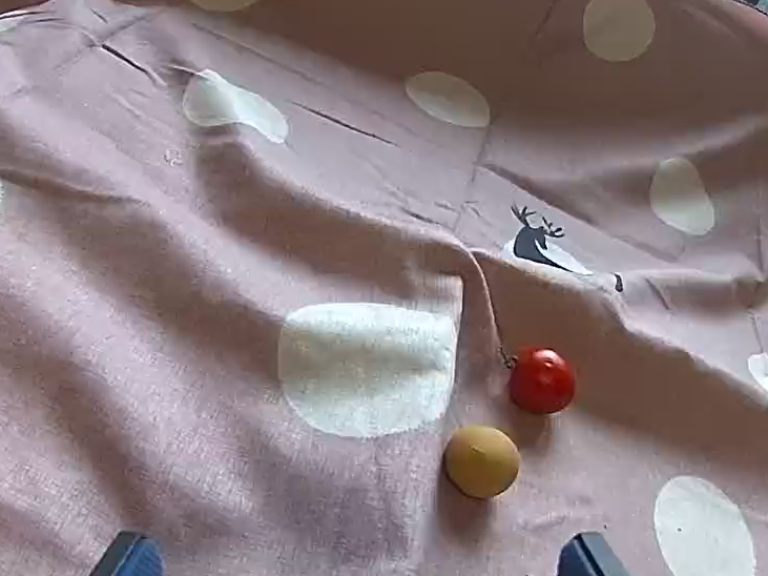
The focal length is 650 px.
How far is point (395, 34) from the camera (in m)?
0.458
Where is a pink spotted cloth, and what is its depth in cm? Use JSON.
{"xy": [189, 245], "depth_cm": 23.9}
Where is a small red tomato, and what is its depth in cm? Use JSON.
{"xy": [539, 383], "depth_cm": 26.6}
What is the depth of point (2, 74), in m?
0.274
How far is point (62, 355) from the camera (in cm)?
19.7
